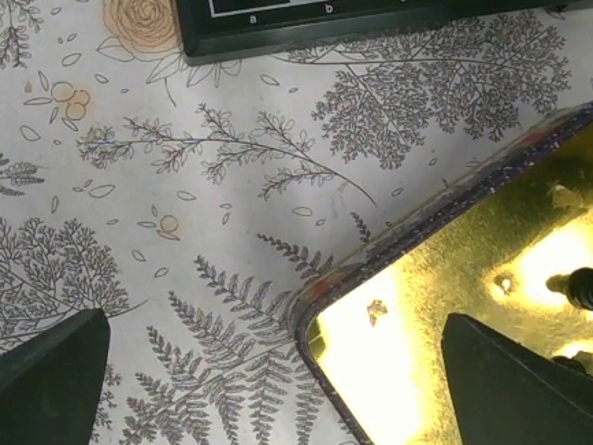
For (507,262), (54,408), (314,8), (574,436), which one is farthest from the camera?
(507,262)

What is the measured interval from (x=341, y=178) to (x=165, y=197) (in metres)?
0.078

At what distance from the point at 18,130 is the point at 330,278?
147 mm

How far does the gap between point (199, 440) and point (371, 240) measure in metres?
0.118

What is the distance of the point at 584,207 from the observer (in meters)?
0.272

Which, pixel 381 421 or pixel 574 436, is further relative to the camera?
pixel 381 421

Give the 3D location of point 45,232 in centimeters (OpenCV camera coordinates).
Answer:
(-10.8, 0.4, 25.1)

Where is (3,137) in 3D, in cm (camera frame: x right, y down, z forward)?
(-12.5, -3.6, 25.0)

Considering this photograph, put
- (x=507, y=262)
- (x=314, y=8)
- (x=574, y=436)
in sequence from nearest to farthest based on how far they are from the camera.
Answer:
(x=574, y=436) → (x=314, y=8) → (x=507, y=262)

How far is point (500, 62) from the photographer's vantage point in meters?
0.273

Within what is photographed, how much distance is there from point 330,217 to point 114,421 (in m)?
0.131

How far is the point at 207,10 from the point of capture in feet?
0.797

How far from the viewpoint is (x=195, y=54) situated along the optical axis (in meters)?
0.245

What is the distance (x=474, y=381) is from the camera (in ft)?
0.407

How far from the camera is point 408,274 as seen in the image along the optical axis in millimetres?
264

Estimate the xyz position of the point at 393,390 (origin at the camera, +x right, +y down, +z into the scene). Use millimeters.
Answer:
(44, 76, 264)

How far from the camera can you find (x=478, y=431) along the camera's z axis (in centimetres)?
12.1

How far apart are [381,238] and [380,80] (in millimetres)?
71

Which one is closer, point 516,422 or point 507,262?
point 516,422

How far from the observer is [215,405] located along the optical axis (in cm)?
25.8

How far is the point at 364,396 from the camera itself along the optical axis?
0.263 metres

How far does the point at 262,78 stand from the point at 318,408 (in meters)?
0.149

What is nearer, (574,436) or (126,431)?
(574,436)
